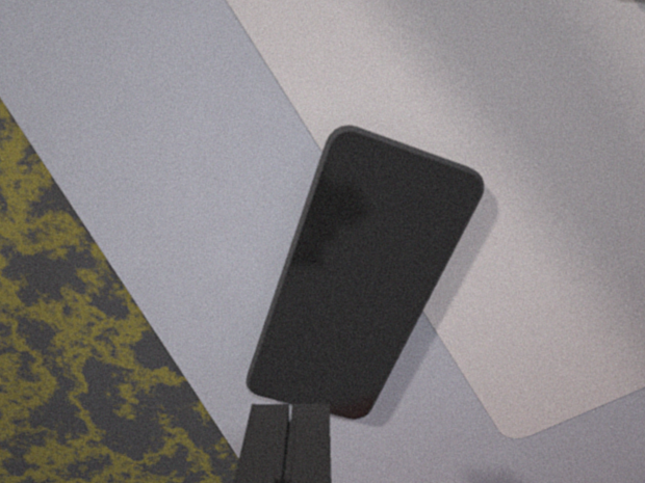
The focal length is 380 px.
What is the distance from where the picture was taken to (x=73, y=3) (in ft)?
0.455

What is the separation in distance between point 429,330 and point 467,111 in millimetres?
107

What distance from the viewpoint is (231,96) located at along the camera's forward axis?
0.151m

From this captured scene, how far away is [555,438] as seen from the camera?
0.225 meters

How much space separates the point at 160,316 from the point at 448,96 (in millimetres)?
168

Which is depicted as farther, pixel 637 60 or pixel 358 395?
pixel 358 395

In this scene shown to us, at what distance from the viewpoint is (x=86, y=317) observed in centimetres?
89.7

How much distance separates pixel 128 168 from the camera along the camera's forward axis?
0.530 ft

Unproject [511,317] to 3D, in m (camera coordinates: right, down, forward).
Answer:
(0.096, 0.039, 0.191)

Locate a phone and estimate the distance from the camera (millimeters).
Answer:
[360,270], 171 millimeters

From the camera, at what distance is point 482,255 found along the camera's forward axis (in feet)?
0.585

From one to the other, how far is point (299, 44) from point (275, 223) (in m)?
0.074

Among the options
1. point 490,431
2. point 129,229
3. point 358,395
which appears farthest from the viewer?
point 490,431

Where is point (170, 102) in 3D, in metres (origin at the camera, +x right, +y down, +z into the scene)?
(-0.062, -0.056, 0.152)

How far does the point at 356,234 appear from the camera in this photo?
0.165 metres

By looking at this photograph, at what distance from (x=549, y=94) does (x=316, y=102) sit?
0.093 m

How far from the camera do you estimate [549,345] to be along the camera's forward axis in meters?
0.198

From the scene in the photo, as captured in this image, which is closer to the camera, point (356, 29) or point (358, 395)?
point (356, 29)
